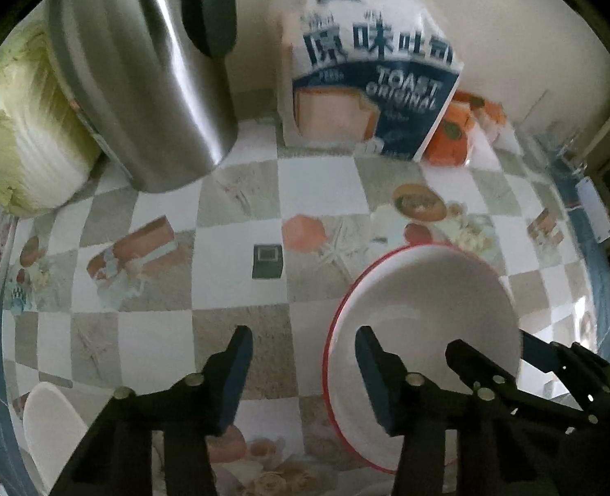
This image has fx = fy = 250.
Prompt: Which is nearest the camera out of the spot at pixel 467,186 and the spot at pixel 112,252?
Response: the spot at pixel 112,252

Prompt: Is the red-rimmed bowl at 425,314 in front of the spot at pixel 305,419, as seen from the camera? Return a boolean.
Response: false

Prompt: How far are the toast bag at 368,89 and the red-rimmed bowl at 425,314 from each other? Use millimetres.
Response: 159 millimetres

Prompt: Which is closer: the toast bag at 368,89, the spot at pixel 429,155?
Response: the toast bag at 368,89

